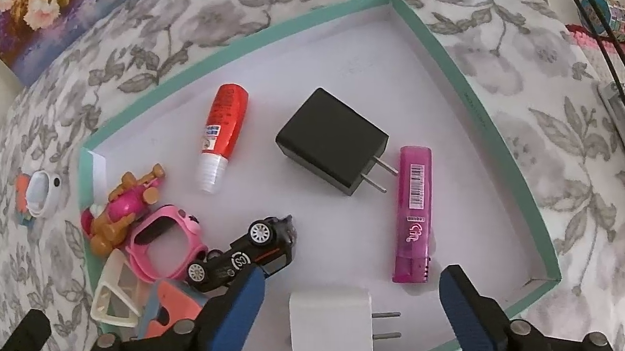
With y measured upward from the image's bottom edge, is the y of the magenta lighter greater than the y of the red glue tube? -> No
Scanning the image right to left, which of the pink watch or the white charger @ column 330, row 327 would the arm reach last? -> The pink watch
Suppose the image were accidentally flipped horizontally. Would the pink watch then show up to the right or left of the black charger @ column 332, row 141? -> Right
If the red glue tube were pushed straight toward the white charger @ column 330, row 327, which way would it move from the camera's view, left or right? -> Right
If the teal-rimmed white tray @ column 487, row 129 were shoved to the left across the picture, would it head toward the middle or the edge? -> The middle
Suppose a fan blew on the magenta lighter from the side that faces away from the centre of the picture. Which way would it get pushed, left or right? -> Left
